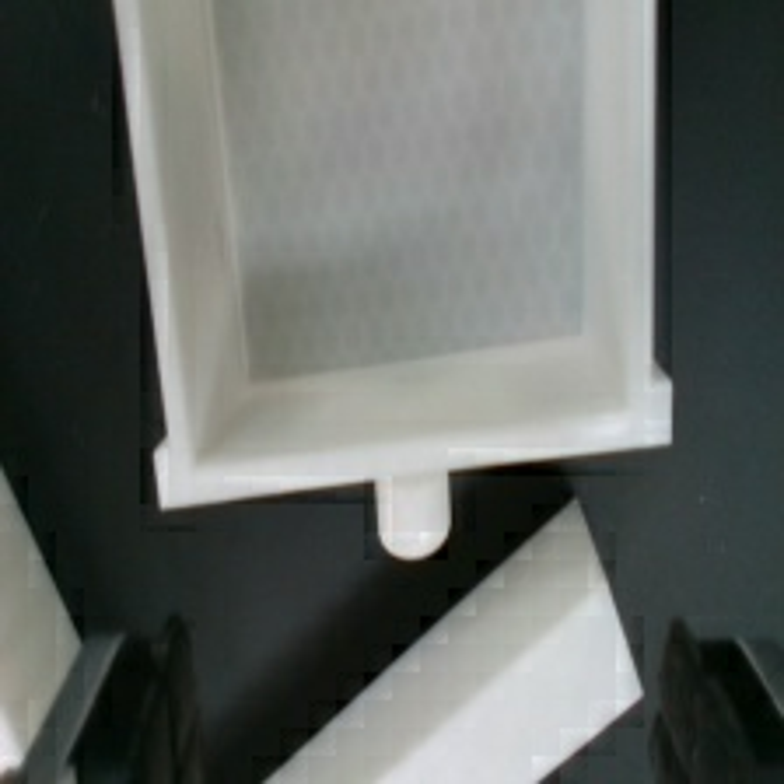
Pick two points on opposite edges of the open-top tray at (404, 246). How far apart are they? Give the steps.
Real size ≈ 10.5 cm
Opposite edges: (148, 284), (652, 265)
Apparent size = √((652 - 148)² + (284 - 265)²) = 504 px
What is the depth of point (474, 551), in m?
0.167
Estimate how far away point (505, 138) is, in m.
0.150
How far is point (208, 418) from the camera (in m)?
0.128
